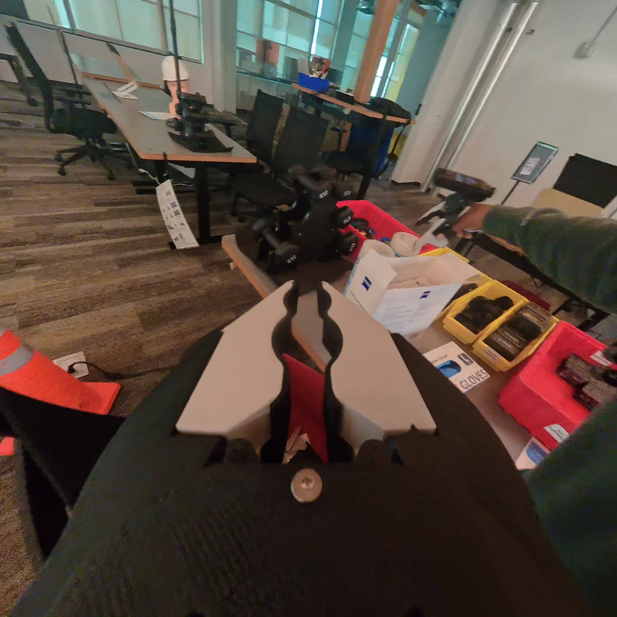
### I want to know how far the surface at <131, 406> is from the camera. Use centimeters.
117.1

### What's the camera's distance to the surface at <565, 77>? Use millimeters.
3287

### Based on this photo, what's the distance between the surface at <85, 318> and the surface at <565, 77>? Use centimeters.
571.2

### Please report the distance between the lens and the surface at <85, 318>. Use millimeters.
1443

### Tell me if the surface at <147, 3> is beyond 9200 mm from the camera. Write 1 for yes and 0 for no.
0

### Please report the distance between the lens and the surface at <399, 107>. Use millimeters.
2469

